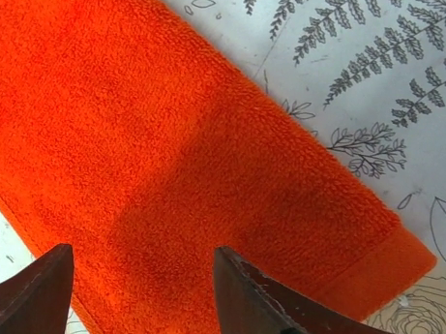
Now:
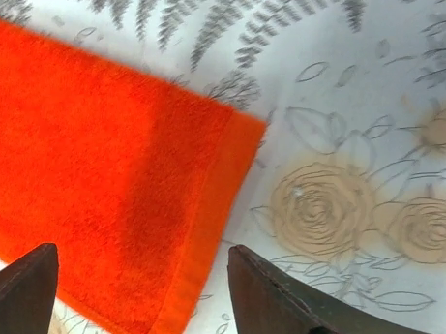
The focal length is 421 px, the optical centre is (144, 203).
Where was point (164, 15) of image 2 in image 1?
[315, 18]
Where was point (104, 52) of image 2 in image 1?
[216, 38]
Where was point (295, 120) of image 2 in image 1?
[438, 217]
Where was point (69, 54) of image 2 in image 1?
[171, 24]
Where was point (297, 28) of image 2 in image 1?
out of view
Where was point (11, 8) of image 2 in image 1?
out of view
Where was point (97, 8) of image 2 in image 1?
out of view
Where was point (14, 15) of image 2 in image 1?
out of view
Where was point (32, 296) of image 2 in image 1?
on the gripper
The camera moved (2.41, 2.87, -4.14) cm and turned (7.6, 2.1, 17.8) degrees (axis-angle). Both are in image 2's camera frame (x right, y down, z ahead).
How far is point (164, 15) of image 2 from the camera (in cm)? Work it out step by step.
Match in image 1: (315, 18)
Lens distortion: small
Without the rotation = (315, 18) rotated by (-7.6, -2.1, -17.8) degrees = (237, 45)
Parallax in x = 237 - 164 = 73 px
Pixels from centre = 237 - 144 = 93 px
Depth = (focal length * move right - pixels from centre * move ahead) / parallax = (421 * 2.41 - 93 * (-4.14)) / 73 = (1014.61 - (-385.02)) / 73 = 1399.63 / 73 = 19.2 cm
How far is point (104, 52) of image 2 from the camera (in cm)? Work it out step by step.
Match in image 1: (216, 38)
Lens distortion: small
Without the rotation = (216, 38) rotated by (-7.6, -2.1, -17.8) degrees = (155, 88)
Parallax in x = 155 - 104 = 51 px
Pixels from centre = 155 - 144 = 11 px
Depth = (focal length * move right - pixels from centre * move ahead) / parallax = (421 * 2.41 - 11 * (-4.14)) / 51 = (1014.61 - (-45.54)) / 51 = 1060.15 / 51 = 20.8 cm
